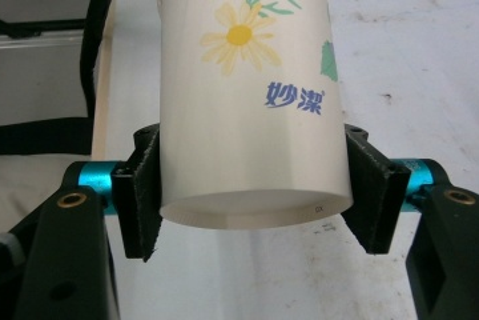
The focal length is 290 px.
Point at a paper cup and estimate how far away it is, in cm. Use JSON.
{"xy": [254, 163], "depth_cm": 7.1}
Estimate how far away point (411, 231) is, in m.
0.204
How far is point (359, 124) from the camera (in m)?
0.252
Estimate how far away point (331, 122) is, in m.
0.082
